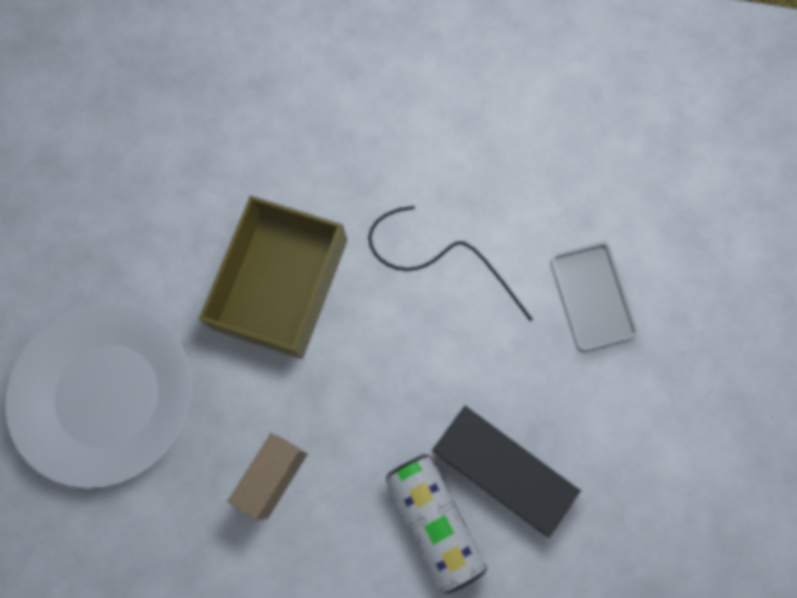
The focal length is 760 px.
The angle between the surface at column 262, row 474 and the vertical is 90°.
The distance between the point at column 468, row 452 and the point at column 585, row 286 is 0.234 m.
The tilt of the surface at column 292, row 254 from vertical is 90°.
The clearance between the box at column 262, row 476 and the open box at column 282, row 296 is 0.088 m.
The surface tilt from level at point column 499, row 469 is 0°.
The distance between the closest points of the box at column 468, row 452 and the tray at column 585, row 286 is 0.128 m.
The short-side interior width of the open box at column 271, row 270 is 0.100 m.
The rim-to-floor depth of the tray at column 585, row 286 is 0.013 m.
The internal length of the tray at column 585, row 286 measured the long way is 0.109 m.
